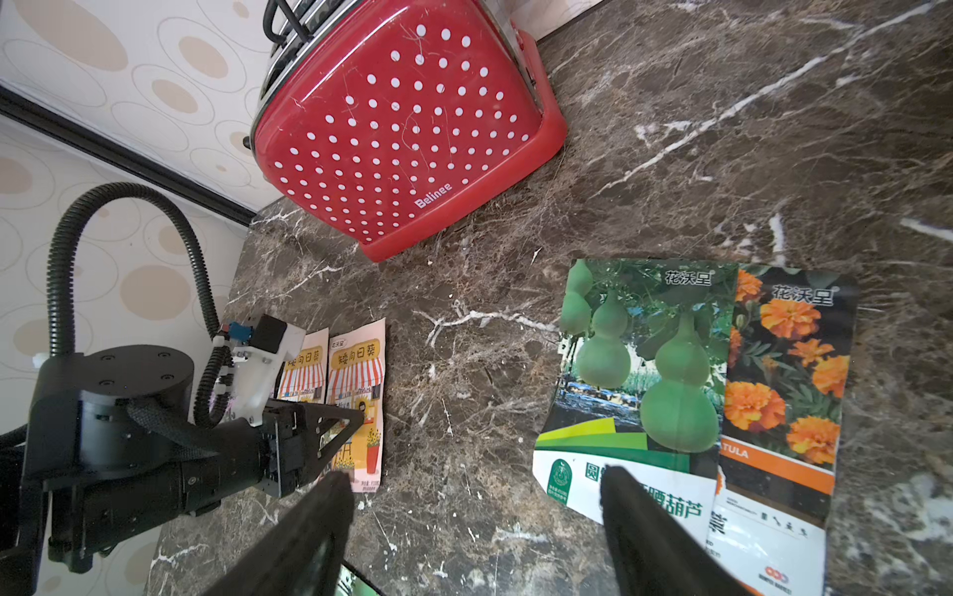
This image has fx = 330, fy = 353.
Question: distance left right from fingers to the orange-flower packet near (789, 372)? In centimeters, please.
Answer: 18.3 centimeters to the right

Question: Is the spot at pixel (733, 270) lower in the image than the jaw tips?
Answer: No

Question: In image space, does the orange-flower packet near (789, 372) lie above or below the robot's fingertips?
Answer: Above

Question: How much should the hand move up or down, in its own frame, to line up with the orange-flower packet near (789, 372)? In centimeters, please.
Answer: 3.6 centimeters down

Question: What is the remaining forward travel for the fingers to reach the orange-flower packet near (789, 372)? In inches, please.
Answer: Roughly 3.7 inches

